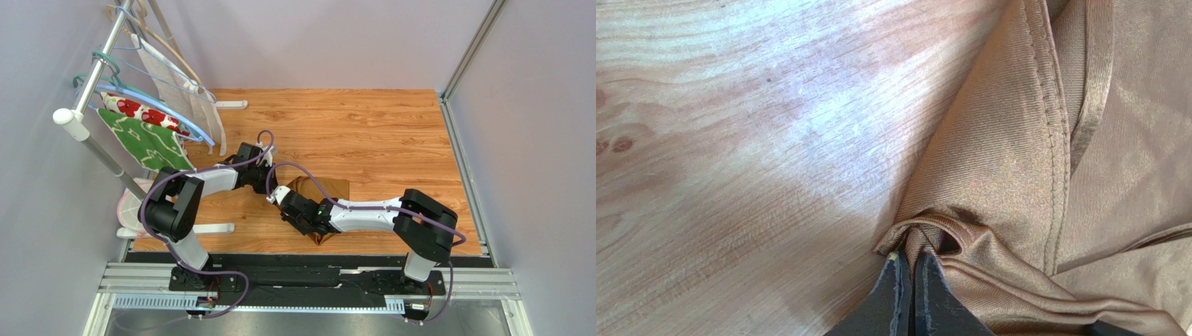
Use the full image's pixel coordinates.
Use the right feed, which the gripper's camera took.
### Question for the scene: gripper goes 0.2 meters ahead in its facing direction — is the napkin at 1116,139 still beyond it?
nope

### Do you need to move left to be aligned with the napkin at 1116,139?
nope

